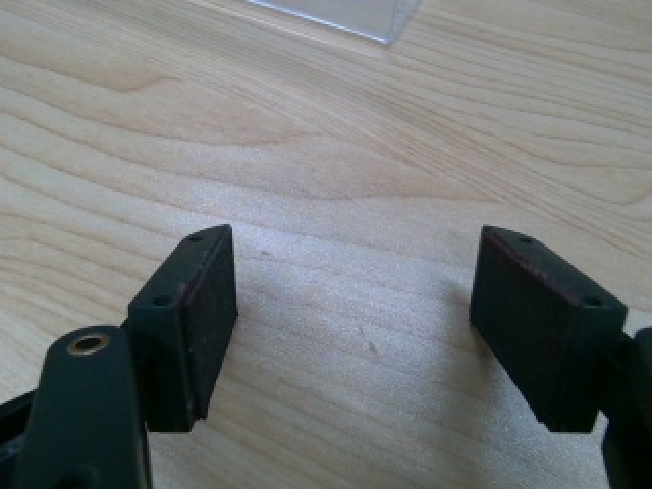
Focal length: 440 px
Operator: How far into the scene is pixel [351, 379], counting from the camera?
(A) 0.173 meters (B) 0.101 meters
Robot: (B) 0.101 meters
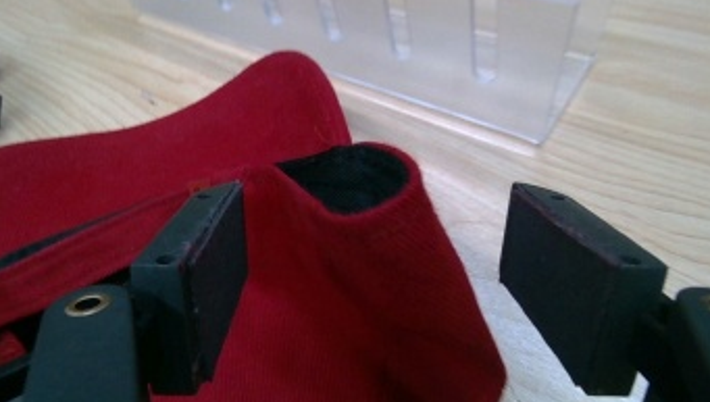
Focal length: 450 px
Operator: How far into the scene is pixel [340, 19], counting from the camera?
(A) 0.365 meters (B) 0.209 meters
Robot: (B) 0.209 meters
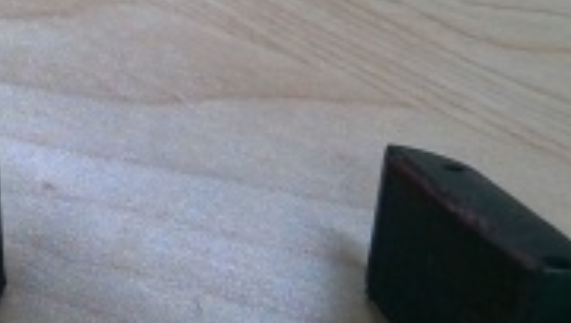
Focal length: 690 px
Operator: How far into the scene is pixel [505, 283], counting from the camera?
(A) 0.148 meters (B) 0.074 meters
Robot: (B) 0.074 meters
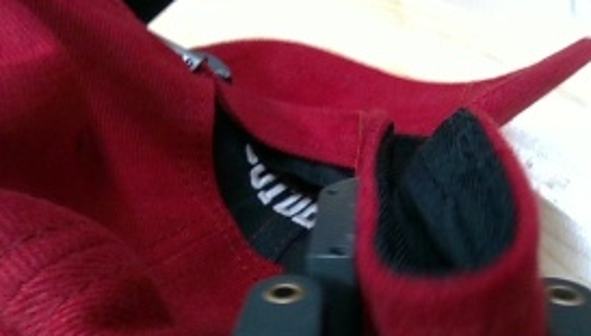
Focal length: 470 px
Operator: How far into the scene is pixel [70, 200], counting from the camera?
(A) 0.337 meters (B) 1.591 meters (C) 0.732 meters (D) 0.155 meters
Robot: (D) 0.155 meters
